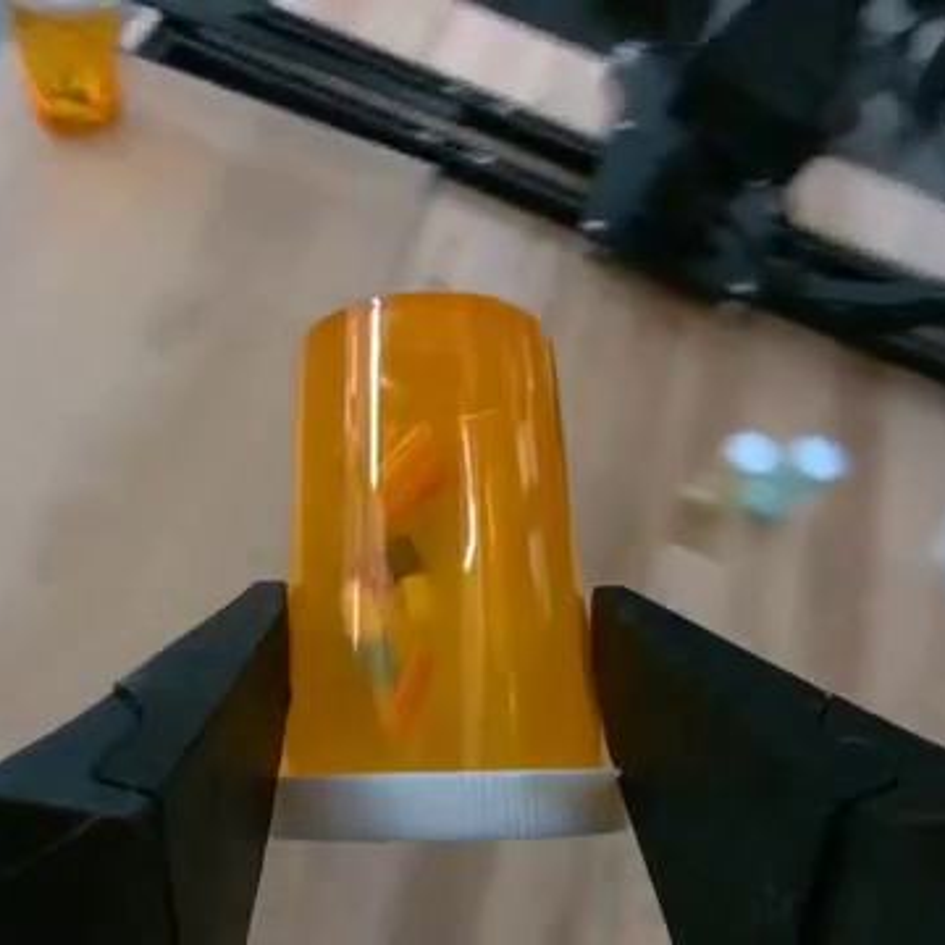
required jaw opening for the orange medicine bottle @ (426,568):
3.5cm
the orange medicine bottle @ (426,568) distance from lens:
9.8cm
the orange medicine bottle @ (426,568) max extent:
6.6cm
